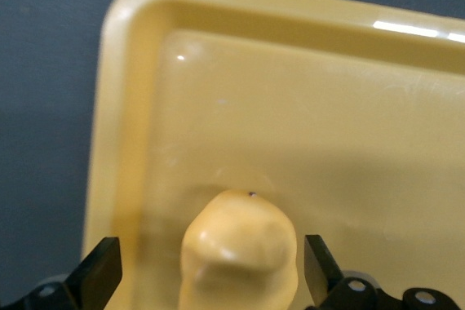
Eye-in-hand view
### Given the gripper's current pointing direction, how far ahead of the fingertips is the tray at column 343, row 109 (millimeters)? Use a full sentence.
Moving straight along its axis, the tool tip reaches the level of the tray at column 343, row 109 after 46 millimeters.

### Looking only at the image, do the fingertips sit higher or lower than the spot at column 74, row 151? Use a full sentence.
The fingertips are lower in the image.

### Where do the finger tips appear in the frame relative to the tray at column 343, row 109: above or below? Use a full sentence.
In the frame, the finger tips are below the tray at column 343, row 109.

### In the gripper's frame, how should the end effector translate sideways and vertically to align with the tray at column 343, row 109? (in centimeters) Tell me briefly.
Move 8.1 centimeters right and 7.6 centimeters up.

